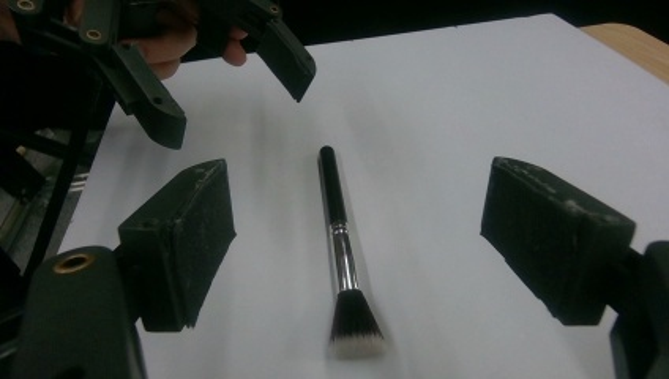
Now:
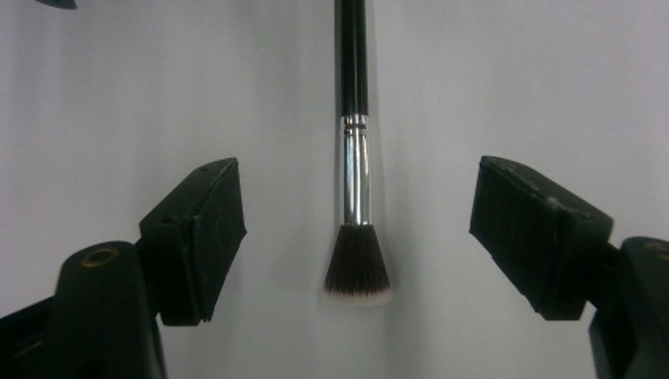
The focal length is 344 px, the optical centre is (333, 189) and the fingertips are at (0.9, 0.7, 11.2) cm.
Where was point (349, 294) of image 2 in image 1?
[349, 337]
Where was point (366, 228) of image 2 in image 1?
[357, 291]
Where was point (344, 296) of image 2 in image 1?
[345, 337]
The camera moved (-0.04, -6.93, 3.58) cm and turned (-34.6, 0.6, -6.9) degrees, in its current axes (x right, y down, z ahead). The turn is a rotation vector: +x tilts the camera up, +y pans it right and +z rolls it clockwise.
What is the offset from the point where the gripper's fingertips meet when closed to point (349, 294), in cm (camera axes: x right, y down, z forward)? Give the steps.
Same point in image 1: (349, 337)
Lens distortion: small
Without the rotation = (349, 337) rotated by (34.6, -0.6, 6.9) degrees = (340, 121)
Parallax in y = 121 - 294 = -173 px
Pixels from centre = 121 - 189 = -68 px
Depth = (focal length * move down - pixels from centre * move ahead) / parallax = (344 * (-6.93) - (-68) * 3.58) / (-173) = (-2383.92 - (-243.44)) / (-173) = -2140.48 / (-173) = 12.4 cm
Right of the camera = (x - centre x) * depth / focal length = (349 - 333) * 12.4 / 344 = 0.6 cm
Down from the camera = (y - centre y) * depth / focal length = (294 - 189) * 12.4 / 344 = 3.8 cm
From the fingertips = (right, down, depth) - fingertips = (0.6, 3.8, 12.4) - (0.9, 0.7, 11.2) = (-0.3, 3.1, 1.2) cm
Between the fingers? no
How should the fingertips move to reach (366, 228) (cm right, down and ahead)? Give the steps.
Same point in image 1: (357, 291)
Lens distortion: small
Without the rotation = (357, 291) rotated by (34.6, -0.6, 6.9) degrees = (354, 79)
Parallax in y = 79 - 228 = -149 px
Pixels from centre = 79 - 189 = -110 px
Depth = (focal length * move down - pixels from centre * move ahead) / parallax = (344 * (-6.93) - (-110) * 3.58) / (-149) = (-2383.92 - (-393.8)) / (-149) = -1990.12 / (-149) = 13.4 cm
Right of the camera = (x - centre x) * depth / focal length = (366 - 333) * 13.4 / 344 = 1.3 cm
Down from the camera = (y - centre y) * depth / focal length = (228 - 189) * 13.4 / 344 = 1.5 cm
From the fingertips = (right, down, depth) - fingertips = (1.3, 1.5, 13.4) - (0.9, 0.7, 11.2) = (0.4, 0.8, 2.2) cm
Between the fingers? no
